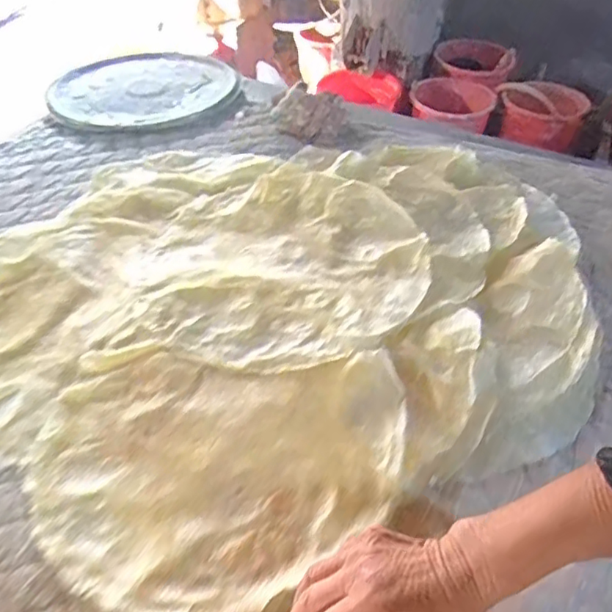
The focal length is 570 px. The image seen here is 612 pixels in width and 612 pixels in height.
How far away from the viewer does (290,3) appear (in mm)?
2457

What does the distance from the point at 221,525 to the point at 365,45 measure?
6.007 feet

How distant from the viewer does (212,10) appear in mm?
2208

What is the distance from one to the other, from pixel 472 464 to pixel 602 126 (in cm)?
197.1

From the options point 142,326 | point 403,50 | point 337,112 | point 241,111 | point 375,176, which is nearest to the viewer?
point 142,326

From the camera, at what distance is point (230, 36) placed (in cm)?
222.6

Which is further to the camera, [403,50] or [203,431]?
[403,50]

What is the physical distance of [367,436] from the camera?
544mm

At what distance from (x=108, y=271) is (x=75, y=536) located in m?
0.34

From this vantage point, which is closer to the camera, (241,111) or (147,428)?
(147,428)

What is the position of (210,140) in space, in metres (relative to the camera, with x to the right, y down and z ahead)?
(-0.160, -0.277, 0.948)

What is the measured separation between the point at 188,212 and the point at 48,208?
22.6cm

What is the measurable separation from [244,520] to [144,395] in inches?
6.84

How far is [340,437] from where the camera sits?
544 millimetres

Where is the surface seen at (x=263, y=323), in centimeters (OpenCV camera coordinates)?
(-4.8, 1.9, 63.7)

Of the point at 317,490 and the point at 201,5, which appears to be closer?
the point at 317,490

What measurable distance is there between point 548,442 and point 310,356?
9.85 inches

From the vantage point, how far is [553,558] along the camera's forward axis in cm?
36.4

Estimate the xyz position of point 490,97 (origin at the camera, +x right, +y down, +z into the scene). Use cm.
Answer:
(64.3, -72.5, 197.1)

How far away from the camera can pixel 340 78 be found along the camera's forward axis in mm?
1956

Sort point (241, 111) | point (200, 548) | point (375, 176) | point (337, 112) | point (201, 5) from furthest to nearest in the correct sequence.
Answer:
1. point (201, 5)
2. point (241, 111)
3. point (337, 112)
4. point (375, 176)
5. point (200, 548)

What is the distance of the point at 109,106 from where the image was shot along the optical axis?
1.01 meters

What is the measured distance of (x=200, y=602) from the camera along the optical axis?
17.87 inches
